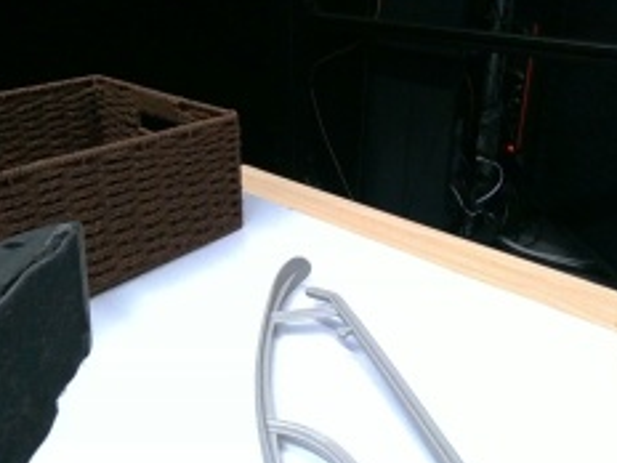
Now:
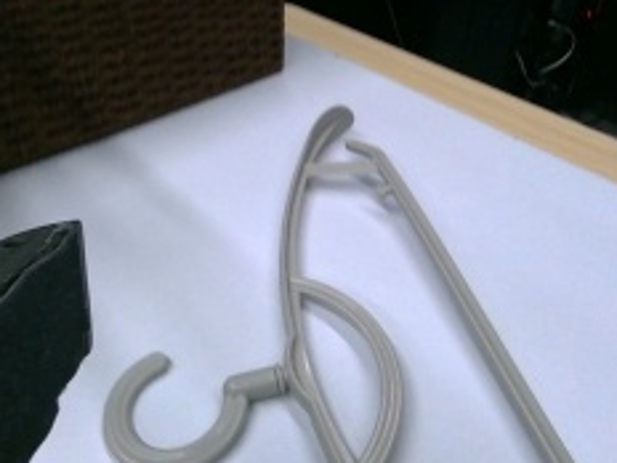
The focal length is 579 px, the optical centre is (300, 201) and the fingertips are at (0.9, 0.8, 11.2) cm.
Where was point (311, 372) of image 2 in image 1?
out of view
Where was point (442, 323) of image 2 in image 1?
[409, 452]
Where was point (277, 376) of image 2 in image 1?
out of view
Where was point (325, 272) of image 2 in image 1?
[296, 414]
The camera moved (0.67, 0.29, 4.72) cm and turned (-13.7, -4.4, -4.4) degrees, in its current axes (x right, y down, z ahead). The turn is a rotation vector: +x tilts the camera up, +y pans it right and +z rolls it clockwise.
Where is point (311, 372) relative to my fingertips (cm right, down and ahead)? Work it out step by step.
In image 1: out of view, so can't triangulate
Depth ~ 27.8 cm
Right of the camera = (x - centre x) * depth / focal length = (311 - 300) * 27.8 / 579 = 0.5 cm
Down from the camera = (y - centre y) * depth / focal length = (372 - 201) * 27.8 / 579 = 8.2 cm
Offset = (right, down, depth) - fingertips = (0.5, 8.2, 27.8) - (0.9, 0.8, 11.2) = (-0.4, 7.4, 16.6) cm
Between the fingers? no
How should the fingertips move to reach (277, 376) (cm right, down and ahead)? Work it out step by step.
In image 1: out of view, so can't triangulate
Depth ~ 27.1 cm
Right of the camera = (x - centre x) * depth / focal length = (277 - 300) * 27.1 / 579 = -1.1 cm
Down from the camera = (y - centre y) * depth / focal length = (376 - 201) * 27.1 / 579 = 8.2 cm
Offset = (right, down, depth) - fingertips = (-1.1, 8.2, 27.1) - (0.9, 0.8, 11.2) = (-2.0, 7.4, 15.9) cm
Between the fingers? no
